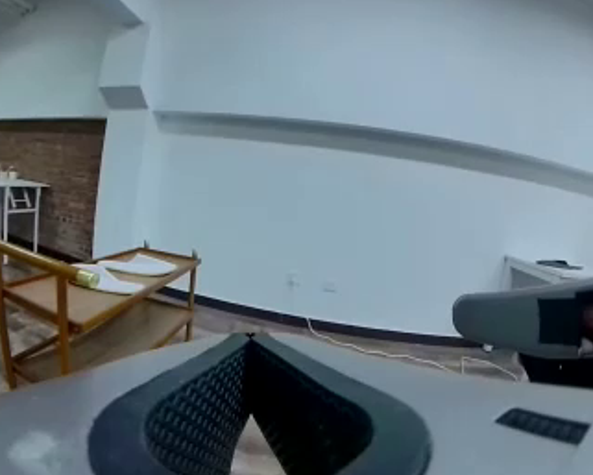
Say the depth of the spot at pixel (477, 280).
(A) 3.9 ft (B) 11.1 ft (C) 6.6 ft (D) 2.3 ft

(C) 6.6 ft

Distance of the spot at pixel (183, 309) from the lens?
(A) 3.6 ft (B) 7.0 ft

(A) 3.6 ft

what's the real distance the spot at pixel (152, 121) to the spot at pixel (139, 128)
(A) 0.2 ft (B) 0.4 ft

(B) 0.4 ft

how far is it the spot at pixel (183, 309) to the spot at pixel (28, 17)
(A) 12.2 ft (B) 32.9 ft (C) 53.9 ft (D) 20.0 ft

(A) 12.2 ft

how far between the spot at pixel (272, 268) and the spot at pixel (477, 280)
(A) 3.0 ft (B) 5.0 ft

(B) 5.0 ft

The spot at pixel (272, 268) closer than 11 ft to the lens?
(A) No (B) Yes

(B) Yes

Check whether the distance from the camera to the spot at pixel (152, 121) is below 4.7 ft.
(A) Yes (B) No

(B) No

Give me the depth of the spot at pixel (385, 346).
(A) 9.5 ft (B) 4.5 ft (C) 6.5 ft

(C) 6.5 ft

